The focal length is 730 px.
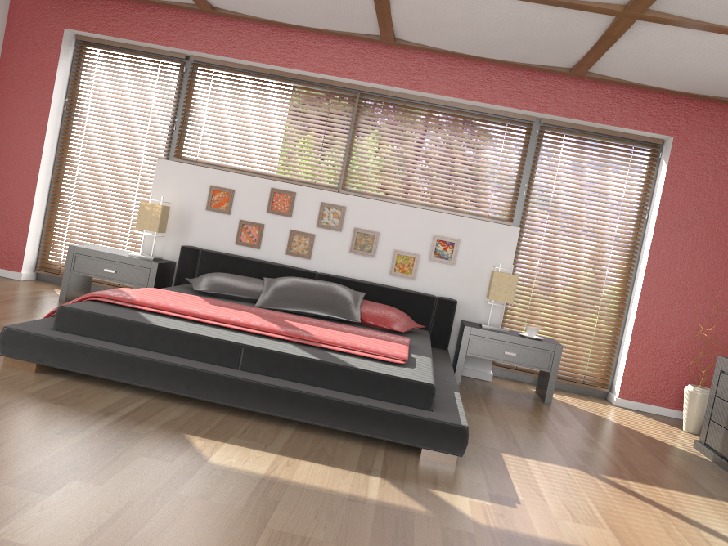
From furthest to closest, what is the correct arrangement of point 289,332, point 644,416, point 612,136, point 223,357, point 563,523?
1. point 612,136
2. point 644,416
3. point 289,332
4. point 223,357
5. point 563,523

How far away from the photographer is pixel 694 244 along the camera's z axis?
5547 millimetres

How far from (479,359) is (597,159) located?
6.02ft

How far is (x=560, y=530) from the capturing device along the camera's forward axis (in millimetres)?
2671

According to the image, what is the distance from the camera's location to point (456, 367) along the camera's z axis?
17.0ft

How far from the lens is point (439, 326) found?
17.8ft

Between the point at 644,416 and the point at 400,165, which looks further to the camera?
the point at 400,165

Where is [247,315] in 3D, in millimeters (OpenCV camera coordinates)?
(-645, 233, 4008)

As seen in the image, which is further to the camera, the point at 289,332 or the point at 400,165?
the point at 400,165

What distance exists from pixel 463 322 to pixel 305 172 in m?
1.79

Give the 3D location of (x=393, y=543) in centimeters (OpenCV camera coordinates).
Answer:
(9, 84, 227)

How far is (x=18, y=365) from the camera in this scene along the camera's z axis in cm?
335

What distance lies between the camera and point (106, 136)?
611cm

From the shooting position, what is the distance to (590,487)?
330 cm

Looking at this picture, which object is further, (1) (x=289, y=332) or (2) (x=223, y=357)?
(1) (x=289, y=332)

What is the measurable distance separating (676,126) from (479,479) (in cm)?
366

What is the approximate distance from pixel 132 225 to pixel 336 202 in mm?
1779

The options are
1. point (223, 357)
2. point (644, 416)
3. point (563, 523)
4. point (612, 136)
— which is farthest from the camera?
point (612, 136)

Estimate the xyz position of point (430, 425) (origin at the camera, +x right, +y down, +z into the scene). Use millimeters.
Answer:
(292, 667, 3189)

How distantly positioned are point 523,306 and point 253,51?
297cm

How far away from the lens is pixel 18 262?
5966 mm

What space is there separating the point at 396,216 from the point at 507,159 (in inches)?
40.8

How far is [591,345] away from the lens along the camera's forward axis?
19.3 feet
